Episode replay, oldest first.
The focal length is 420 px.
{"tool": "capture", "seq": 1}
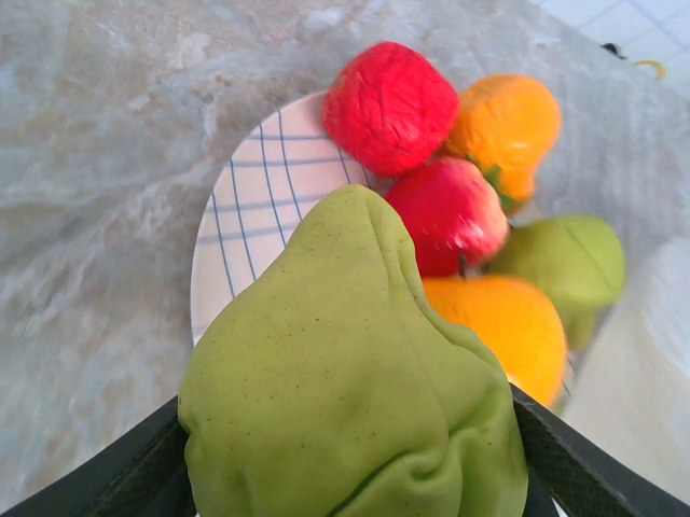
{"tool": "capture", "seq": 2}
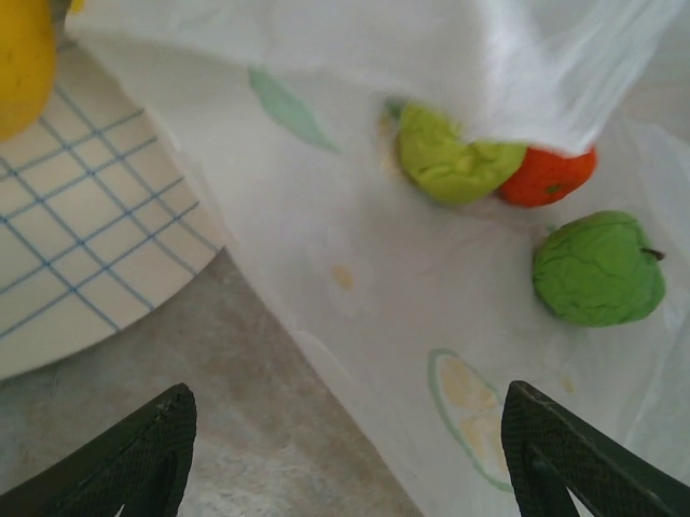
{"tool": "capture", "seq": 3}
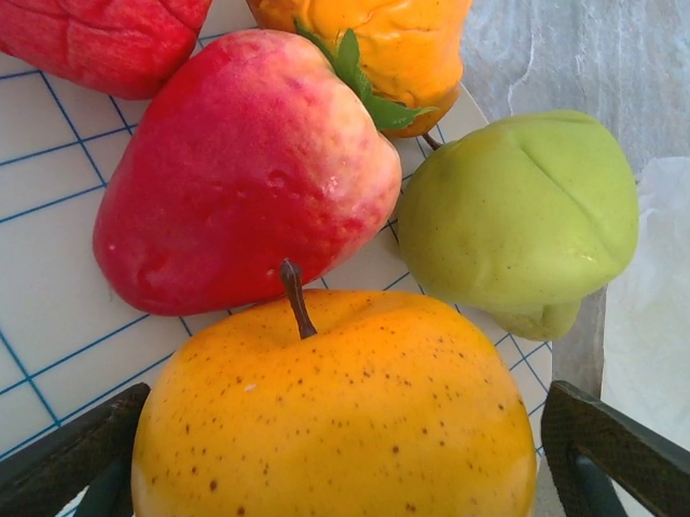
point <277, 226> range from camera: 8.8 centimeters
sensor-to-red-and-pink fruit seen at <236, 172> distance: 8.4 centimeters
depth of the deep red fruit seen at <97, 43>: 7.8 centimeters
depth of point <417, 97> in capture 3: 12.6 centimeters
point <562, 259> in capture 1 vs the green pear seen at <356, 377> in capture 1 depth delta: 14.6 centimeters
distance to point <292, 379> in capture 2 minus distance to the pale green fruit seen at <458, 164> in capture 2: -4.7 centimeters
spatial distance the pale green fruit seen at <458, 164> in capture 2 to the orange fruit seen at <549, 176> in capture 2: 6.5 centimeters
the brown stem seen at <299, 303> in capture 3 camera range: 8.2 centimeters
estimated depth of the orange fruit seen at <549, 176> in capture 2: 24.7 centimeters
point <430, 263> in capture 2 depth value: 23.6 centimeters
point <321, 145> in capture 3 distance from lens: 8.4 centimeters
